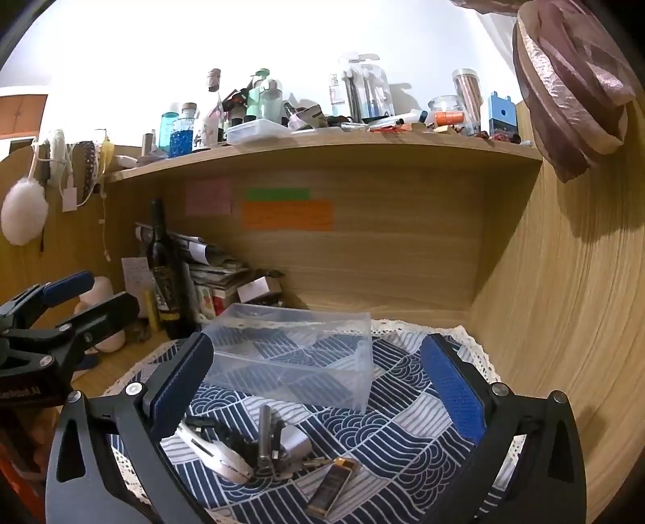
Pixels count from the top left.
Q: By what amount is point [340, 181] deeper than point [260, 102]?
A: about 0.106 meters
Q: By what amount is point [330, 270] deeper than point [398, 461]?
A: about 0.325 meters
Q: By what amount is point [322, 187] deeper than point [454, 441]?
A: about 0.280 meters
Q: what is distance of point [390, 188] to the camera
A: about 0.454 meters
